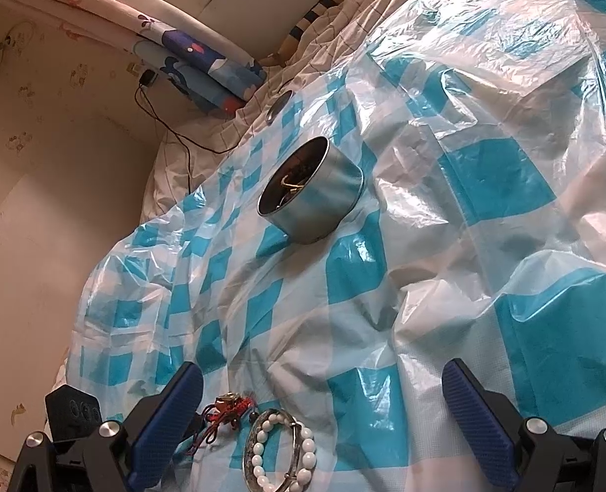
Work out how far point (464, 149) is from the camera's viewpoint. Answer in metres.
0.164 metres

Please report the distance between the lens and point (433, 404). Answer in metres.
0.101 metres

Work out whether point (183, 298) or point (177, 220) is the more distant one.
point (177, 220)

